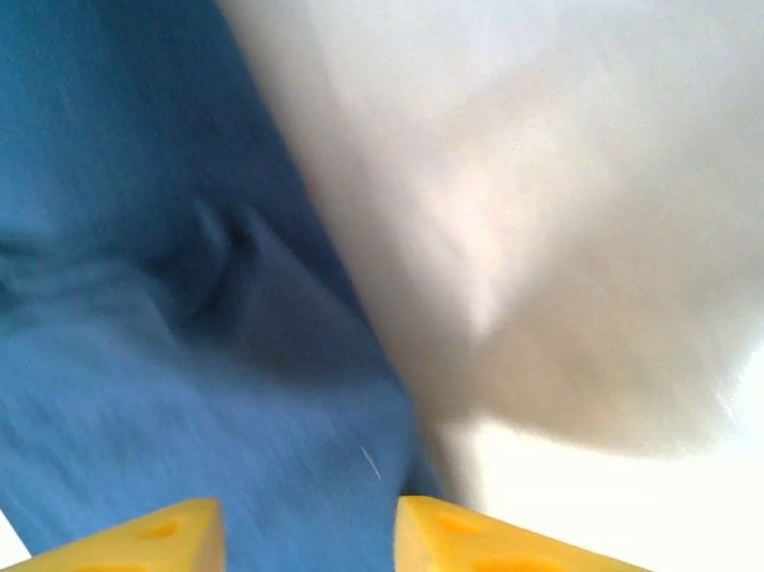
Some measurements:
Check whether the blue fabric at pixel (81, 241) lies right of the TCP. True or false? False.
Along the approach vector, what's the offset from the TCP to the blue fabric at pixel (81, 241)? It's 1.5 inches.
